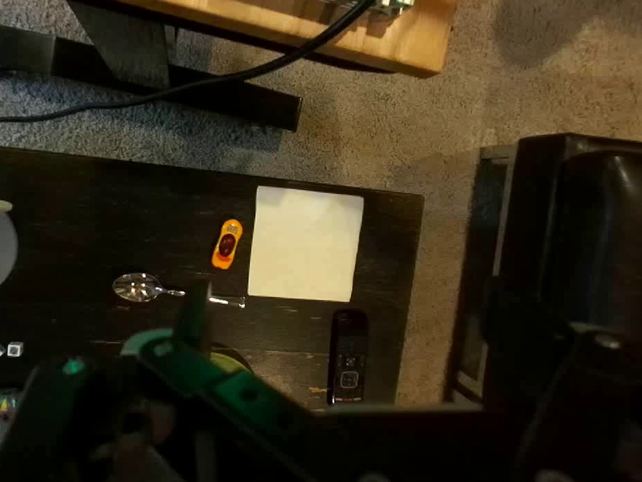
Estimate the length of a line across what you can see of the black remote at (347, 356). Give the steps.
Physical size: about 5.9 cm
Edge pixels: (329, 356), (367, 358)
Size in pixels = sqrt((367 - 329)^2 + (358 - 356)^2) = 38 px
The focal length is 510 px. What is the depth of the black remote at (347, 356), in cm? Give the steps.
Distance from the camera = focal length * physical size / size in pixels = 510 * 5.9 / 38 = 79.2 cm
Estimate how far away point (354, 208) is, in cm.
78.3
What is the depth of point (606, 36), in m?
1.251
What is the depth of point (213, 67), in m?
1.127
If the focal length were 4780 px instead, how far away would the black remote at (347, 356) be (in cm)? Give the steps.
Distance from the camera = focal length * physical size / size in pixels = 4780 * 5.9 / 38 = 742.2 cm
